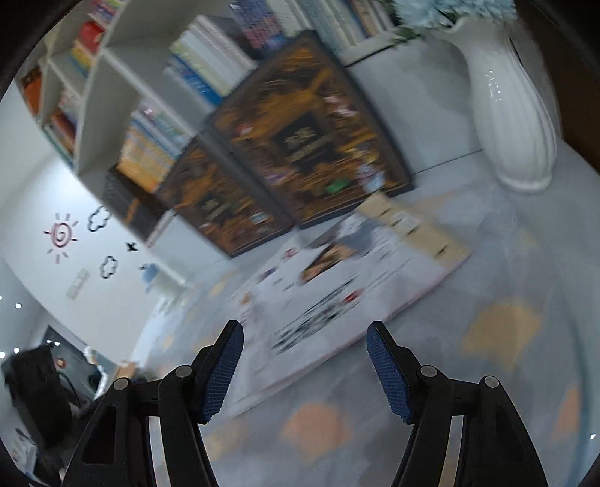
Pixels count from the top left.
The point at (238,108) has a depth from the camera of 0.238 meters.
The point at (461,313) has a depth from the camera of 0.129 meters.
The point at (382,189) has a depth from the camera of 0.275 meters.
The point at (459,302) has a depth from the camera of 0.135 meters.
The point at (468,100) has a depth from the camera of 0.172 meters.
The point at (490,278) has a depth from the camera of 0.127 meters.
